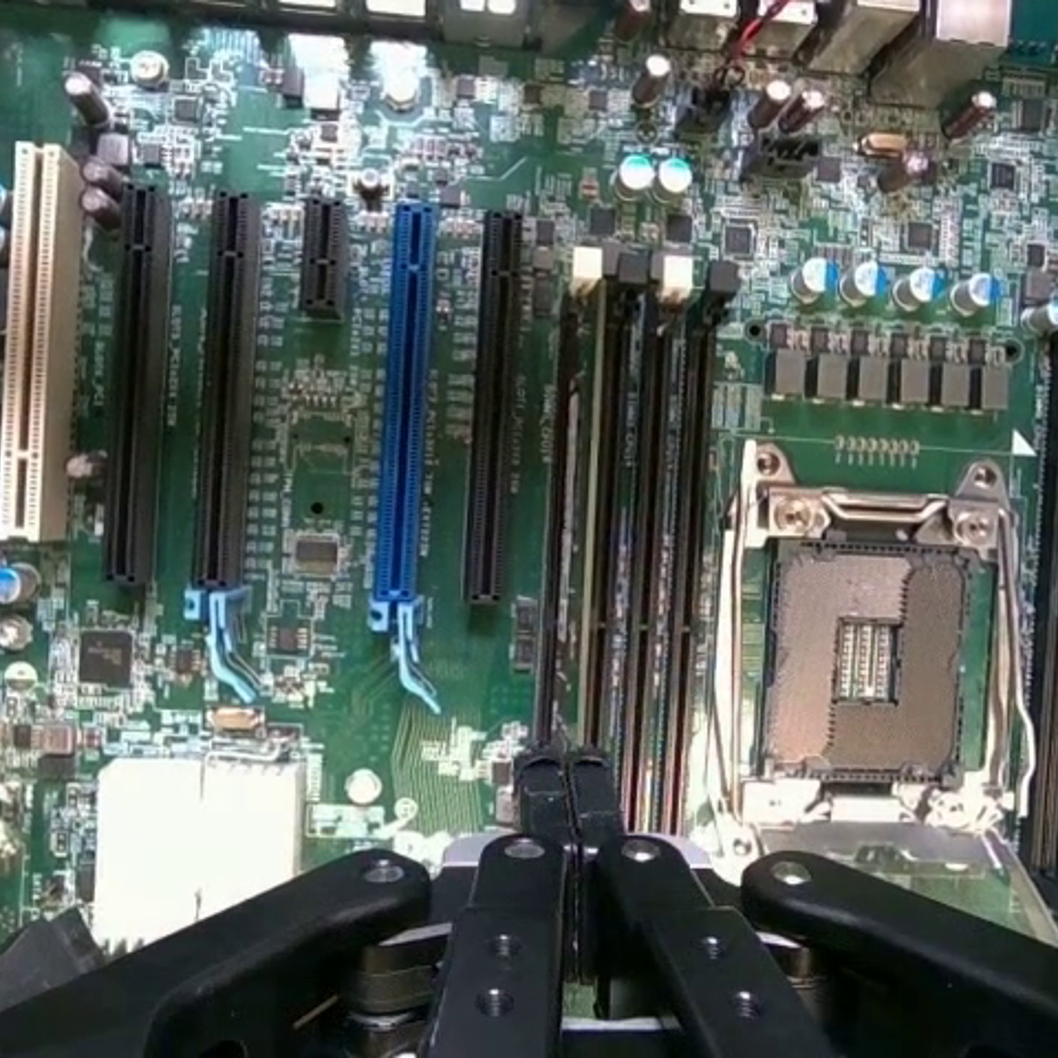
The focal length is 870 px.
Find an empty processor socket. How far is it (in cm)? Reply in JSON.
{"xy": [867, 640], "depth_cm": 21.3}
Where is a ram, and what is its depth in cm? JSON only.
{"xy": [563, 505], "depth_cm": 20.7}
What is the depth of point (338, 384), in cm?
20.5
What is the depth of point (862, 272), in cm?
20.5
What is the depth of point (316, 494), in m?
0.205
